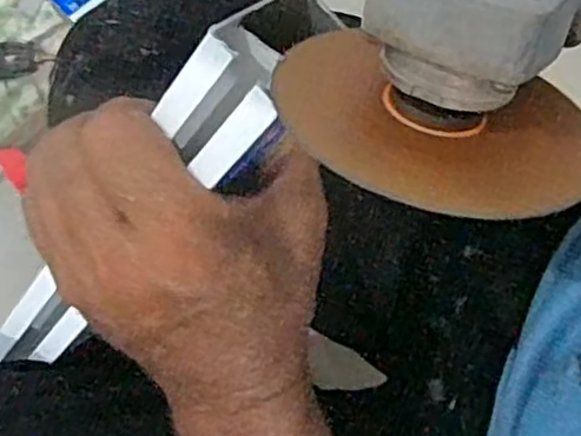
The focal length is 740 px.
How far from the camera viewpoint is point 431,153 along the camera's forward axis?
8.23 inches

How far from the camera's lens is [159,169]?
0.25 metres

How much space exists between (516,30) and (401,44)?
30mm

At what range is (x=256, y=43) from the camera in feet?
0.78

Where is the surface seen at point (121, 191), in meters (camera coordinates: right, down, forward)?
(-0.057, -0.010, 0.250)

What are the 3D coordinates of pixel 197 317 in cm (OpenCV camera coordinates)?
(-3.4, 3.5, 27.2)

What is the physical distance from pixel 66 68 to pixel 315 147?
0.20 m

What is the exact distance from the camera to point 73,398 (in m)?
0.38

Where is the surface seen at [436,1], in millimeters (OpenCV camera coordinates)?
(37, -55, 184)

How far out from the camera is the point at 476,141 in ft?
0.71

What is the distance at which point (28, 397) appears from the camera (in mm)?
373

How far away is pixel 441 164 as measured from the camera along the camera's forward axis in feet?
0.67

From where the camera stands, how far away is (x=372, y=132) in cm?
21.3

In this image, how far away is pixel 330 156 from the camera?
0.658 feet
